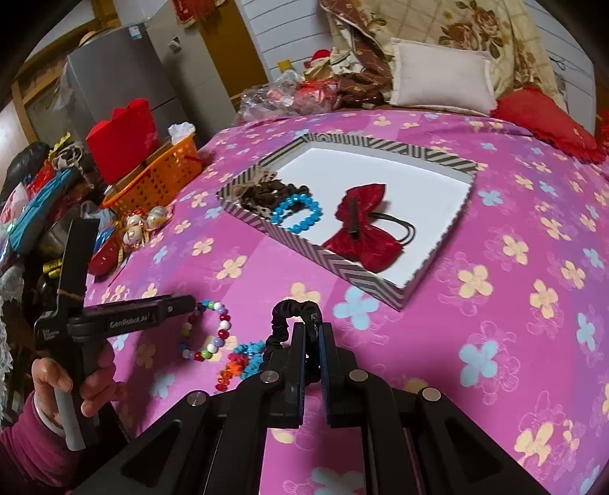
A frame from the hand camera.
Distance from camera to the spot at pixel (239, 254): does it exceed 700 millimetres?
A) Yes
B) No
B
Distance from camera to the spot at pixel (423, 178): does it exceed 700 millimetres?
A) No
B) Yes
A
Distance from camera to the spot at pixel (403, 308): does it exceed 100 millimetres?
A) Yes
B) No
A
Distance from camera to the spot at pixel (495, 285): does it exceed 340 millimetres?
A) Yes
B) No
B
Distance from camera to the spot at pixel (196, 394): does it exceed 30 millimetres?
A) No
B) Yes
B
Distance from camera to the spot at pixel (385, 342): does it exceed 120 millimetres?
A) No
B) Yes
B
